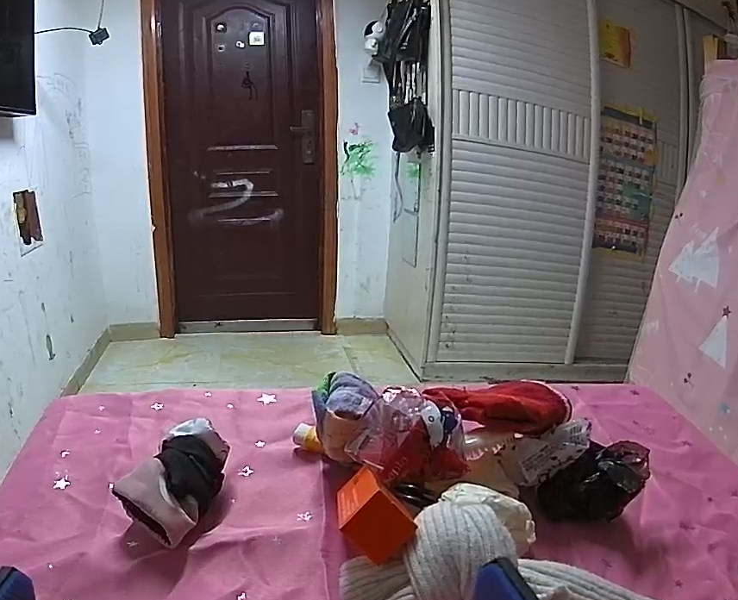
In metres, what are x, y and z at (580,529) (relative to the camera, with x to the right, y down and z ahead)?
(0.136, 0.129, 0.285)

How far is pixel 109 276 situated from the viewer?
2419mm

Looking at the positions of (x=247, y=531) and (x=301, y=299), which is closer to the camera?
(x=247, y=531)

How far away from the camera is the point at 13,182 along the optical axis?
4.583 feet

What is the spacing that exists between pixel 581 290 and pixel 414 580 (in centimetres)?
232.8

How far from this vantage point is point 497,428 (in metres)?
0.291

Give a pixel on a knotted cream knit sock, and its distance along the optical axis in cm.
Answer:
[454,574], 18.7 cm

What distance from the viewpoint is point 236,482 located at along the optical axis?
0.298 metres

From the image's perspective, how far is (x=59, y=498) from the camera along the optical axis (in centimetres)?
25.7

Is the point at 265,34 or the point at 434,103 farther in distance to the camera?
the point at 265,34

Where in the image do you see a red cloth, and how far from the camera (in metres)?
(506, 406), 0.290 metres

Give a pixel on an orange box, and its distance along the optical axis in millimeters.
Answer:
(373, 518), 199 millimeters

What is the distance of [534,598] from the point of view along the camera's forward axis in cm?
8.9

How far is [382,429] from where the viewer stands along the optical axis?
27.6cm

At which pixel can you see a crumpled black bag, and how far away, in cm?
(592, 481), 28.5 cm

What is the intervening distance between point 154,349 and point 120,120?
3.764 feet

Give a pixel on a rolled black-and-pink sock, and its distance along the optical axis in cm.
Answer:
(175, 493), 24.4 cm

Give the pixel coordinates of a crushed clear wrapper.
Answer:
(390, 425)

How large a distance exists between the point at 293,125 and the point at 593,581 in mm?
2522

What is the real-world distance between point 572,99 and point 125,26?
199.7 centimetres

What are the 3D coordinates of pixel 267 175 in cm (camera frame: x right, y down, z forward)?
(-46.8, -62.2, 252.8)

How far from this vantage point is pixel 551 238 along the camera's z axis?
7.237ft

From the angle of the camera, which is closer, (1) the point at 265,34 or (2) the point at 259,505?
(2) the point at 259,505
